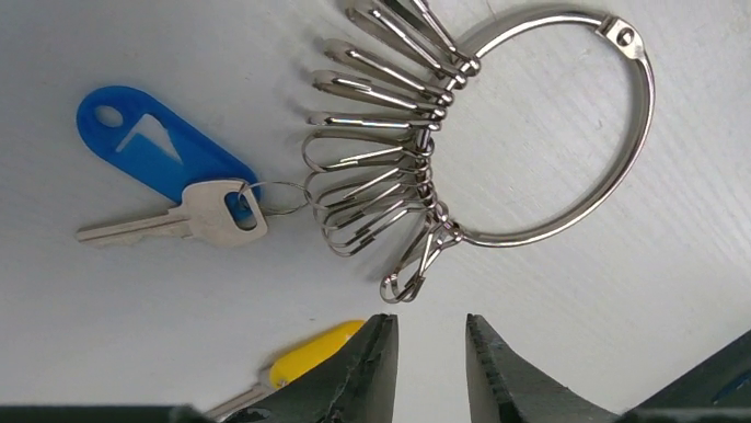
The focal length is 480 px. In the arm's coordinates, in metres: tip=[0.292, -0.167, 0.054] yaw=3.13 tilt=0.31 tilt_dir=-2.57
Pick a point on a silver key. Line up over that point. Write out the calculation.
Silver key: at (198, 219)
Spot straight below the gripper: (404, 251)
Offset right in the picture ≈ -0.063 m
Offset up in the picture ≈ 0.028 m
Picture right, in the arm's axes = (cos(yaw), sin(yaw)) = (cos(3.13), sin(3.13)) = (-1.000, 0.012)
Picture up, in the arm's axes = (-sin(yaw), cos(yaw)) = (-0.012, -1.000)
Move = offset right * picture right + offset up * picture up = -0.063 * (-1.000, 0.012) + 0.028 * (-0.012, -1.000) = (0.063, -0.029) m
Target = tip + move = (0.292, -0.167) + (0.063, -0.029) = (0.355, -0.196) m
Length of the move = sqrt(0.063^2 + (-0.029)^2) = 0.069 m
Lined up before the move (within 0.02 m)? 0.069 >= 0.02, so no
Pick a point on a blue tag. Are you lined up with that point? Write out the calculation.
Blue tag: at (134, 132)
Spot straight below the gripper: (404, 251)
Offset right in the picture ≈ -0.071 m
Offset up in the picture ≈ 0.058 m
Picture right, in the arm's axes = (cos(yaw), sin(yaw)) = (cos(3.13), sin(3.13)) = (-1.000, 0.012)
Picture up, in the arm's axes = (-sin(yaw), cos(yaw)) = (-0.012, -1.000)
Move = offset right * picture right + offset up * picture up = -0.071 * (-1.000, 0.012) + 0.058 * (-0.012, -1.000) = (0.070, -0.059) m
Target = tip + move = (0.292, -0.167) + (0.070, -0.059) = (0.362, -0.226) m
Length of the move = sqrt(0.070^2 + (-0.059)^2) = 0.092 m
Lined up (within 0.02 m)? 0.092 >= 0.02, so no
